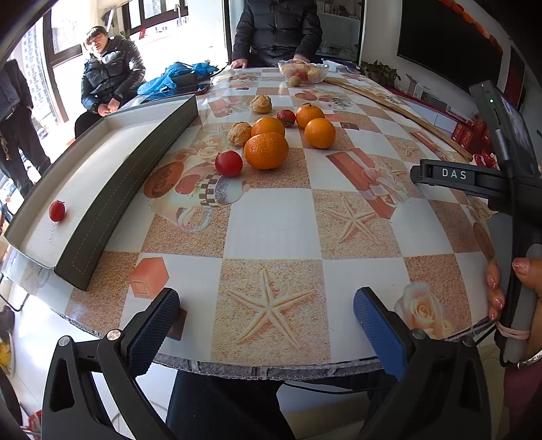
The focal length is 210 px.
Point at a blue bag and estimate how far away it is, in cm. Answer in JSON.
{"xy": [160, 83], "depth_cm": 39.1}
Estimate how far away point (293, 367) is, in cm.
9.0
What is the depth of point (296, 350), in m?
0.095
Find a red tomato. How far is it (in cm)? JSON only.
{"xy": [229, 163], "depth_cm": 16.4}
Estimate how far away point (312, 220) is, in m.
0.147
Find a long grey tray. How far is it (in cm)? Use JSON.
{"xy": [112, 179], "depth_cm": 13.1}
